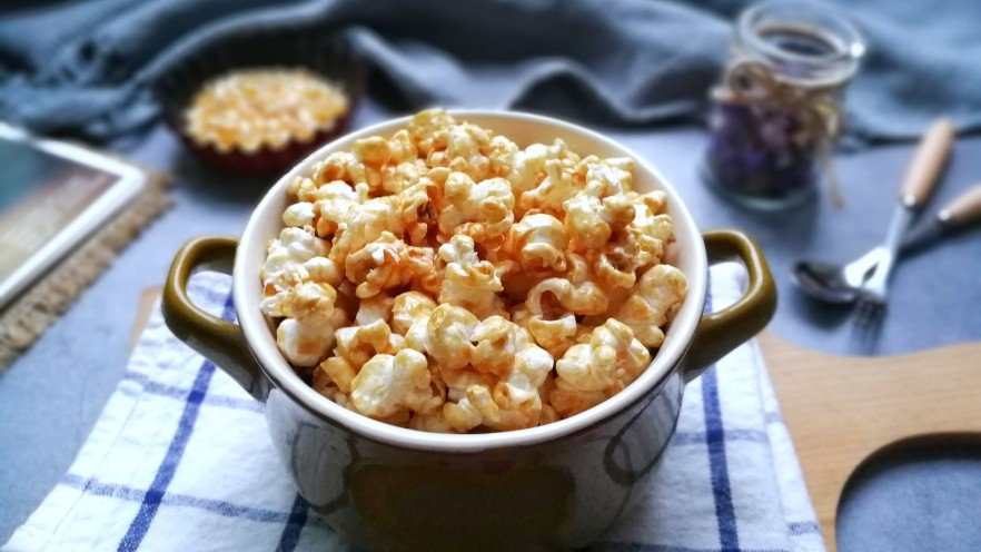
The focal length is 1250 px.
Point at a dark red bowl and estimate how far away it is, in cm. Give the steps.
Location: (259, 57)
Edges: (161, 108), (362, 70)
Size in pixels = sqrt((362 - 161)^2 + (108 - 70)^2) = 205 px
Physical size: about 10.9 cm
Distance from the camera = focal length * physical size / size in pixels = 1250 * 10.9 / 205 = 66.5 cm
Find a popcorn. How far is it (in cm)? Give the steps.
Location: (468, 279)
Edges: (261, 276), (685, 286)
Size in pixels = sqrt((685 - 261)^2 + (286 - 276)^2) = 424 px
Physical size: about 14.2 cm
Distance from the camera = focal length * physical size / size in pixels = 1250 * 14.2 / 424 = 41.9 cm
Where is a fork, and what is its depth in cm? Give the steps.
Location: (898, 226)
Edges: (858, 344), (944, 119)
Size in pixels = sqrt((944 - 858)^2 + (344 - 119)^2) = 241 px
Physical size: about 11.6 cm
Distance from the camera = focal length * physical size / size in pixels = 1250 * 11.6 / 241 = 60.2 cm
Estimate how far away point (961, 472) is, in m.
0.495
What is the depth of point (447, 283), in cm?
41.4
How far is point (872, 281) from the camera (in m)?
0.574
